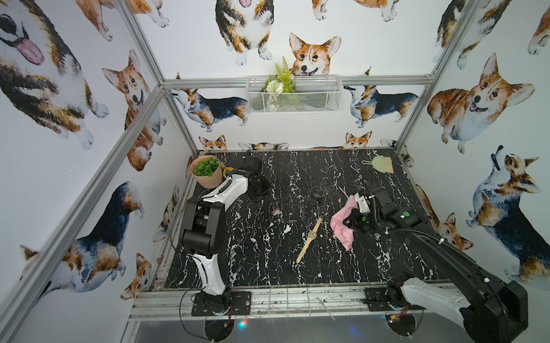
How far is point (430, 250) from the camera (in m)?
0.495
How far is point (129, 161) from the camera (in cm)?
74.2
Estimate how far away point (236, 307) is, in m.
0.745
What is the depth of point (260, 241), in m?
0.899
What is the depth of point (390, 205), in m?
0.614
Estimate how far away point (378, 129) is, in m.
1.193
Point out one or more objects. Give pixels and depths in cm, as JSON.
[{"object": "terracotta pot green plant", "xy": [206, 169], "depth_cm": 96.8}, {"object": "green fern white flower", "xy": [283, 82], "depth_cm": 83.4}]
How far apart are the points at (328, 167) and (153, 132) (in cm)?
83.2
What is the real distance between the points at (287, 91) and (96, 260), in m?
0.822
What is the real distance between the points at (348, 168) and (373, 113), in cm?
31.1
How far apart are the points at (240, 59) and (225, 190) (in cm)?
59.1
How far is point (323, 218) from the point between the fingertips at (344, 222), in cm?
17.3
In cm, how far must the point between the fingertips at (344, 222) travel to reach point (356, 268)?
19.5
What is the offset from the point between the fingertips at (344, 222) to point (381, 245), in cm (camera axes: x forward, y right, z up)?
8.0, 17.4, -11.5
